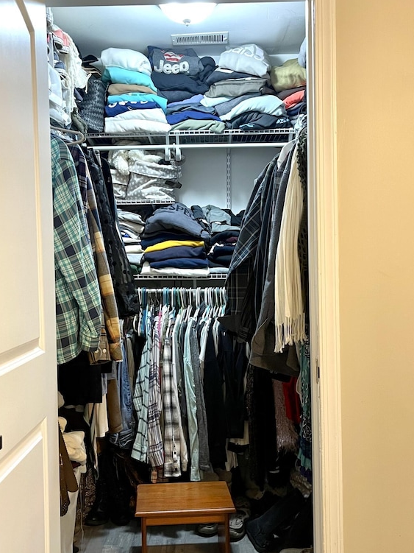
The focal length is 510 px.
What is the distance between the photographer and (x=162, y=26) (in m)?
2.73

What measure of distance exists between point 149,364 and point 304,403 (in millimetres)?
1057

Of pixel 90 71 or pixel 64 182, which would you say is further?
pixel 90 71

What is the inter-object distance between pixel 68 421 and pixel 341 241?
4.18 feet

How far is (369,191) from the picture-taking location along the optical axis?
1.38 m

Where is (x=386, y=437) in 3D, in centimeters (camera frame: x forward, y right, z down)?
(138, 49, 44)

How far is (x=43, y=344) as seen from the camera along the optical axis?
128 cm

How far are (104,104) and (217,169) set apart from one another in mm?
776

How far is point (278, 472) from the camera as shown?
2.56 m

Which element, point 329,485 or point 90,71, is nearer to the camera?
point 329,485

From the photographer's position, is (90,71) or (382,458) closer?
(382,458)

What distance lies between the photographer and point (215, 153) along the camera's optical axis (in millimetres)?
3175

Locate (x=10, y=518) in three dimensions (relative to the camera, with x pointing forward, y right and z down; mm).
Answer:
(1026, -404, 498)

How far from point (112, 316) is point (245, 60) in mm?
1766

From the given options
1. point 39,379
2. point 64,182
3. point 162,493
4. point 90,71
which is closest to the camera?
point 39,379

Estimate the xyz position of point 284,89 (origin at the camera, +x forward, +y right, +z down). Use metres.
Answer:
(2.84, 0.43, -1.03)

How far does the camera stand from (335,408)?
135 centimetres

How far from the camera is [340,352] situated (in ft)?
4.49

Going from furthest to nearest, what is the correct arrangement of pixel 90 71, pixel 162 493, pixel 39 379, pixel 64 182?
pixel 90 71 → pixel 162 493 → pixel 64 182 → pixel 39 379

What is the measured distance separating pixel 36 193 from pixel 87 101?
170cm

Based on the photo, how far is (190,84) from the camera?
2911mm

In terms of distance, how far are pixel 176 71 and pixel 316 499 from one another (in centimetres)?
239

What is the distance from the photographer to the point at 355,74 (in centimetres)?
138
